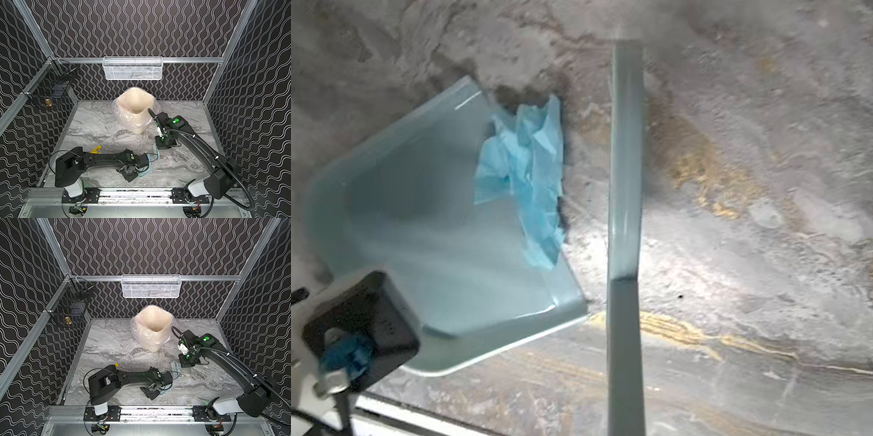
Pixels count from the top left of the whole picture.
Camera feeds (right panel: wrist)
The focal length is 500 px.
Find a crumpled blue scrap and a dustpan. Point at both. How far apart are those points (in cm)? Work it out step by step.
Crumpled blue scrap: pixel (525, 181), depth ≈ 25.7 cm
Dustpan: pixel (401, 213), depth ≈ 27.9 cm
Offset in the image plane ≈ 7.5 cm
Depth offset = 27.9 − 25.7 = 2.2 cm
Distance = √(offset in the image plane² + depth offset²) = √(7.5² + 2.2²) = 7.8 cm
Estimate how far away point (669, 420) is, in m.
0.298
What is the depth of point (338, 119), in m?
0.265
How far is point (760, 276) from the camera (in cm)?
25.8
